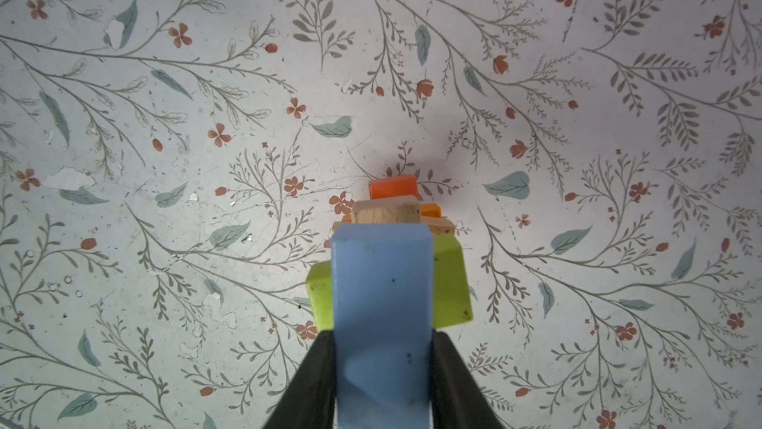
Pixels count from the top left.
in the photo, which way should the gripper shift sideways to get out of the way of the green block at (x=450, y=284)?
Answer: Left
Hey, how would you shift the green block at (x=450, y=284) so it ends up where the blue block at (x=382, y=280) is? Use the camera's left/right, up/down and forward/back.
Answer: Left 2.5 cm, up 1.0 cm, back 2.8 cm
